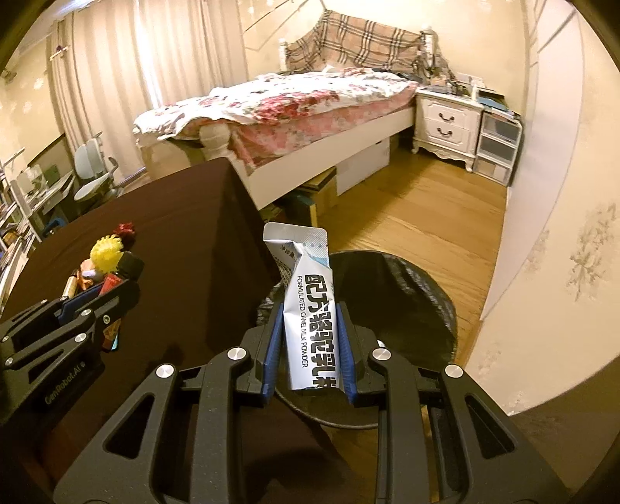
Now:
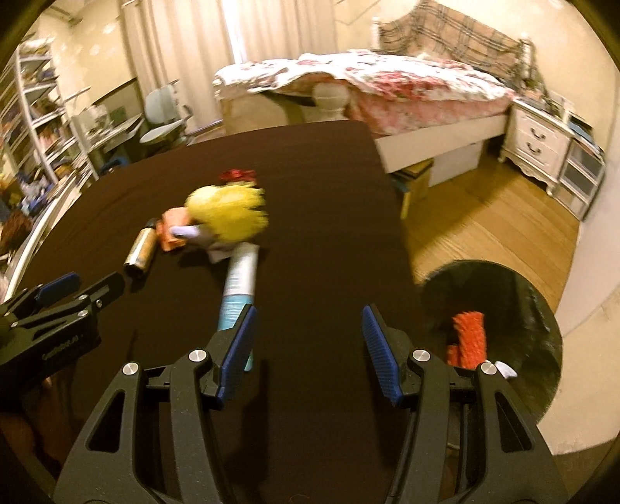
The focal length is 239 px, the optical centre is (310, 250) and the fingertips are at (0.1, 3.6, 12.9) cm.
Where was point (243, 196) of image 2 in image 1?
[111, 244]
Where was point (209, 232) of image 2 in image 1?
[99, 271]
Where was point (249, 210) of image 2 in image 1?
[116, 252]
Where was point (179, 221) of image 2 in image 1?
[90, 268]
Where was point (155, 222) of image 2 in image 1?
[76, 271]
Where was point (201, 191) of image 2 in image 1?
[95, 245]
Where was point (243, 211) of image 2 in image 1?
[110, 254]
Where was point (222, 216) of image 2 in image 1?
[101, 259]
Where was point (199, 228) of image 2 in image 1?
[96, 269]
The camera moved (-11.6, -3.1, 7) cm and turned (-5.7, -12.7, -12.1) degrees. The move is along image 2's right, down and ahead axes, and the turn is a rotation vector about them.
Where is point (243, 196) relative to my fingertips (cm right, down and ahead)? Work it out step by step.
In image 1: (111, 244)
Lens distortion: too large to triangulate
Estimated depth ≈ 16.1 cm
Right of the camera ≈ -4.8 cm
Down from the camera ≈ -3.8 cm
From the fingertips = (right, down, depth) - fingertips = (-4.8, -3.8, 16.1) - (0.1, 3.6, 12.9) = (-4.9, -7.4, 3.2) cm
Between the fingers? no
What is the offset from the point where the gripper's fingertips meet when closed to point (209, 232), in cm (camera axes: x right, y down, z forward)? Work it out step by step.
In image 1: (99, 271)
Lens distortion: too large to triangulate
Estimated depth ≈ 17.8 cm
Right of the camera ≈ -8.1 cm
Down from the camera ≈ -1.4 cm
From the fingertips = (right, down, depth) - fingertips = (-8.1, -1.4, 17.8) - (0.1, 3.6, 12.9) = (-8.2, -5.0, 4.9) cm
Between the fingers? no
